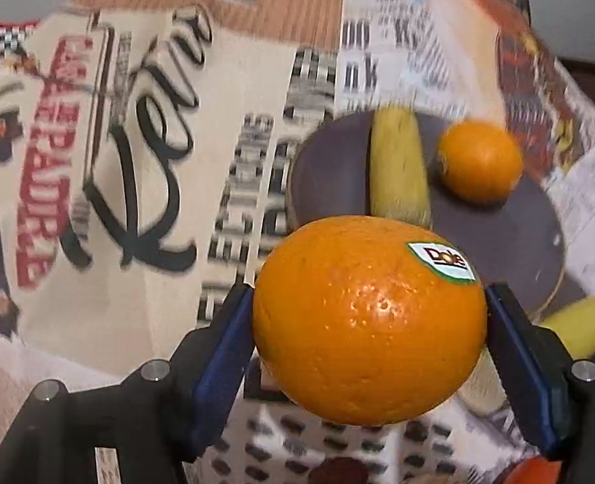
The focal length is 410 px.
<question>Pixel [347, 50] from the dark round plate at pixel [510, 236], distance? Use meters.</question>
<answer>0.254 m</answer>
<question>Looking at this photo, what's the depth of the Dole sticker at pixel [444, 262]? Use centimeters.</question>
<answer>10.2 cm</answer>
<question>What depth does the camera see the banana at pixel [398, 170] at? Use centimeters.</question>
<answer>23.4 cm</answer>
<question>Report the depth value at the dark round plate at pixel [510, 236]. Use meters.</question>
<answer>0.253 m</answer>
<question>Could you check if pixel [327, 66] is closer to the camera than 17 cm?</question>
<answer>no</answer>
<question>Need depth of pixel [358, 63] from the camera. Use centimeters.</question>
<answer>36.9 cm</answer>
